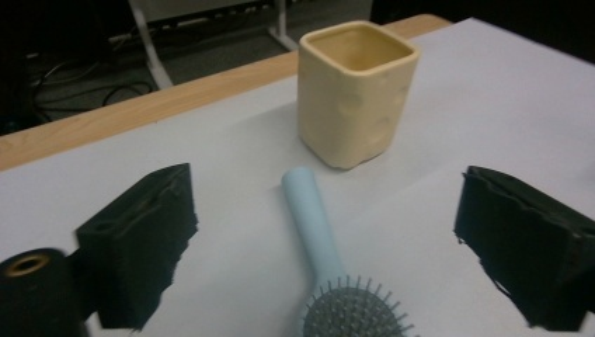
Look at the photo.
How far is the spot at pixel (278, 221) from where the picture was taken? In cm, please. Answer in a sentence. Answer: That's 27.1cm.
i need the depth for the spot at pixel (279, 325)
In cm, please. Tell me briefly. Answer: 21.3cm, roughly.
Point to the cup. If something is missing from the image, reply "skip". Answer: (355, 91)
